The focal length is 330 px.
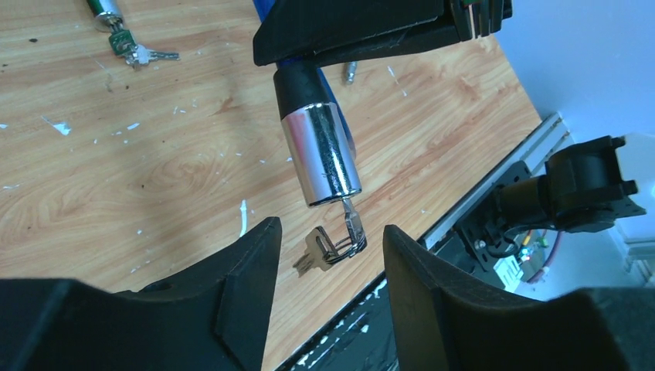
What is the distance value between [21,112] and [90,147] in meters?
0.043

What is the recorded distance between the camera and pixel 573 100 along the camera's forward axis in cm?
60.6

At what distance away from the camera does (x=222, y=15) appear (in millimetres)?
308

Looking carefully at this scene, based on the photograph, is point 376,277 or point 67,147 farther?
point 376,277

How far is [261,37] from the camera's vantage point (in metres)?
0.139

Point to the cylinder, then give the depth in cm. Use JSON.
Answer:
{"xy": [320, 154], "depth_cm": 12.7}

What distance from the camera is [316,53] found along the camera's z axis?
0.450 ft

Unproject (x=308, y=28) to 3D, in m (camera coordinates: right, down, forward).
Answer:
(-0.010, -0.062, 0.129)

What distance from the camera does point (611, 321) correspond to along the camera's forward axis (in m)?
0.033

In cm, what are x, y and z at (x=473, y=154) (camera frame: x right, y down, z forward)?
(18.9, -4.7, 45.1)

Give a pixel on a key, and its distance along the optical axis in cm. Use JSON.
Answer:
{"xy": [354, 222], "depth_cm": 13.4}

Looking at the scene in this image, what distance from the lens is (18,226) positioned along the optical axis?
19.8 centimetres

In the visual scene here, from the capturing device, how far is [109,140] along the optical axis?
23.4 cm

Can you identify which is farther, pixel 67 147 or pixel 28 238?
pixel 67 147

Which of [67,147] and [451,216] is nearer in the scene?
[67,147]

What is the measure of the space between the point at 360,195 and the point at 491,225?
7.63 inches

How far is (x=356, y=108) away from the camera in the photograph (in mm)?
364

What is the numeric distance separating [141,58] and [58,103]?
0.218 feet

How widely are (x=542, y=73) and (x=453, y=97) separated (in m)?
0.288
